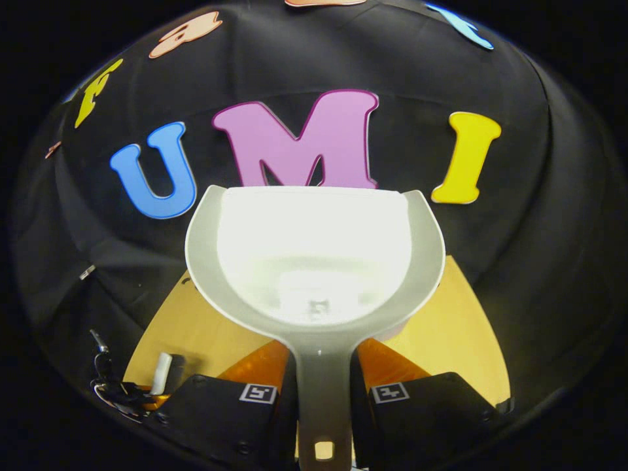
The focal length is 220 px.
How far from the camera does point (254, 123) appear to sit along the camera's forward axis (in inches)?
11.12

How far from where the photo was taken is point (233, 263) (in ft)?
0.565

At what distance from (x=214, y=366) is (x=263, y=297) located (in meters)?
0.267

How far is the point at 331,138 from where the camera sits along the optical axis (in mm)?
300

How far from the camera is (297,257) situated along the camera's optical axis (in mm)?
175

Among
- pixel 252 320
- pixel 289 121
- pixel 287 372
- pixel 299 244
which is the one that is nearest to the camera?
pixel 287 372

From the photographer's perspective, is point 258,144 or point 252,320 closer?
point 252,320

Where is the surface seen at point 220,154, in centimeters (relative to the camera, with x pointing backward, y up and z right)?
(-32.0, 16.3, -16.7)

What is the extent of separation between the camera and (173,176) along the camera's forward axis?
33.4 centimetres

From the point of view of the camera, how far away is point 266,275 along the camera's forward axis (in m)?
0.169

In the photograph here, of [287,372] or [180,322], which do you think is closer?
[287,372]

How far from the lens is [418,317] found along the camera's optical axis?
31.9cm

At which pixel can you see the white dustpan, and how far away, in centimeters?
(314, 255), 17.5 centimeters

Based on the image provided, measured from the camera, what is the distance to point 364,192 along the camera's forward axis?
0.185m

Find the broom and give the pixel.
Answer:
(163, 373)

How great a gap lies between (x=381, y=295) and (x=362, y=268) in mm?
30

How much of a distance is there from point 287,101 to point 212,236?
9.99 inches

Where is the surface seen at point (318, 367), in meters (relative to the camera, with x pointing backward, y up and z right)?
(-0.090, -0.079, 0.002)

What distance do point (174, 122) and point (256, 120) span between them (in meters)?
0.163
